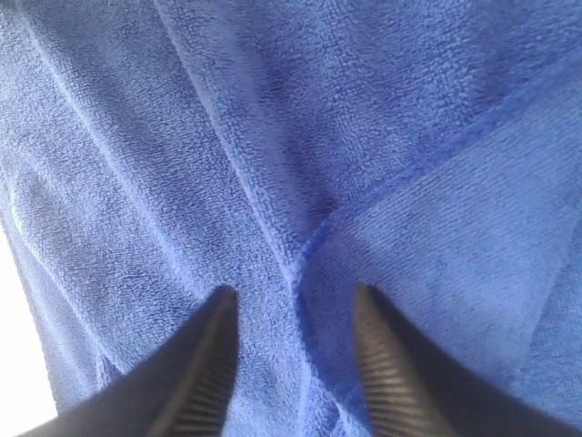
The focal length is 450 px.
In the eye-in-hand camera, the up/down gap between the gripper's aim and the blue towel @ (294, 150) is four centimetres up.
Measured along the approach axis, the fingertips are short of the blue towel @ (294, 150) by four centimetres.
